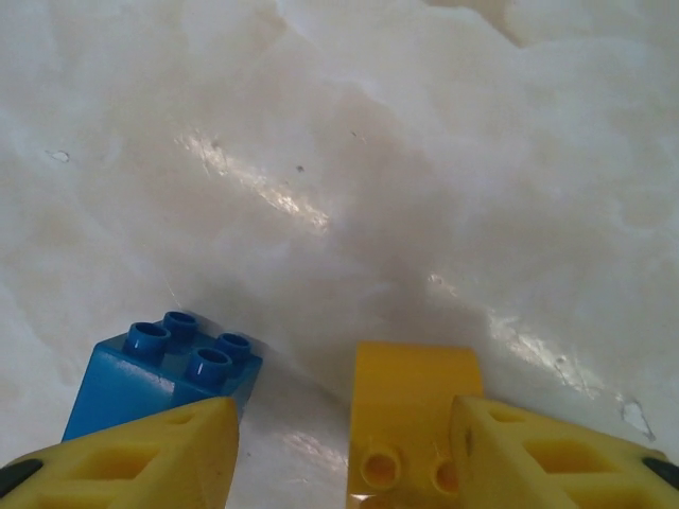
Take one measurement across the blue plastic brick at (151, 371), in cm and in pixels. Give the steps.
True size ≈ 4.4 cm
Opposite edges: (82, 380), (261, 358)
Size in pixels = sqrt((261 - 82)^2 + (380 - 358)^2) = 180 px
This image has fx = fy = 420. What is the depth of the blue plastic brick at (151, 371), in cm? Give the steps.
Distance from the camera = focal length * true size / size in pixels = 420 * 4.4 / 180 = 10.3 cm
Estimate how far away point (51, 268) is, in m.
0.124
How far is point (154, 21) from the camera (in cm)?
11.9
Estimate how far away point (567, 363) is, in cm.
11.3
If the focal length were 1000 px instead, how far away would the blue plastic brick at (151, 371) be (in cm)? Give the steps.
Distance from the camera = focal length * true size / size in pixels = 1000 * 4.4 / 180 = 24.4 cm
